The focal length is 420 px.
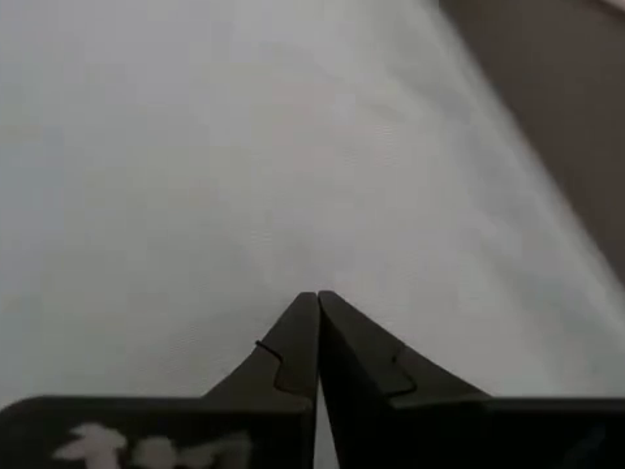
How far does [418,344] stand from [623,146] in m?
0.132

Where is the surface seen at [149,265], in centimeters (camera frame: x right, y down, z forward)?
(-4.5, 0.8, 11.1)

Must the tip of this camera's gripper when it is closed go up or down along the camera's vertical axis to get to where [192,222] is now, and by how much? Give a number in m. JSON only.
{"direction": "up", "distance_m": 0.023}

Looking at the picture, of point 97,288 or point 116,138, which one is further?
point 116,138

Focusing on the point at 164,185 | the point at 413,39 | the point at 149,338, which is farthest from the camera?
the point at 413,39

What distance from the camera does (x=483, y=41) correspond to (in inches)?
7.50

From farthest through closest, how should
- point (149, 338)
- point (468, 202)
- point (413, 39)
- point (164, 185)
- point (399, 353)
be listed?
point (413, 39) → point (468, 202) → point (164, 185) → point (149, 338) → point (399, 353)

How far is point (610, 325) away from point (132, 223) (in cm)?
15.1

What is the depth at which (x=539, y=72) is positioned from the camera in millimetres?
191

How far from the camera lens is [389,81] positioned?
167 mm

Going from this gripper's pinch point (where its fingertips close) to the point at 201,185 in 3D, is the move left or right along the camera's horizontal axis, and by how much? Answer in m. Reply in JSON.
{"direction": "left", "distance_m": 0.035}

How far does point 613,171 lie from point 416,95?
84mm

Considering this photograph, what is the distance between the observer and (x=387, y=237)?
0.452 feet

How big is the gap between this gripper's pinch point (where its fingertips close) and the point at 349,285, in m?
0.021

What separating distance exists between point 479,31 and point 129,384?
0.196 meters

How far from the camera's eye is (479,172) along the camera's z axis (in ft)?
0.522

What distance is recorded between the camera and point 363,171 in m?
0.147

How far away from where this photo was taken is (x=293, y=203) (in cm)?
13.5

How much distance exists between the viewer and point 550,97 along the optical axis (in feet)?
0.609

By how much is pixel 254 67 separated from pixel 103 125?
0.058 meters

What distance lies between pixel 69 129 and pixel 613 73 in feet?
0.750

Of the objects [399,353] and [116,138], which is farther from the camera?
[116,138]

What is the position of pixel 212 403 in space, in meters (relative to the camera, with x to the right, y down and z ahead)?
(-0.008, 0.014, 0.035)

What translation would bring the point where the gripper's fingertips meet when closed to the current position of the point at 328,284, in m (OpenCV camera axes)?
(0.004, -0.004, 0.017)

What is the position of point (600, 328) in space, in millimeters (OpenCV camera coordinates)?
(89, 29, 139)

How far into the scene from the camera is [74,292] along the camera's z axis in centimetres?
10.4

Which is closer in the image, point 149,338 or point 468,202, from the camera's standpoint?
point 149,338
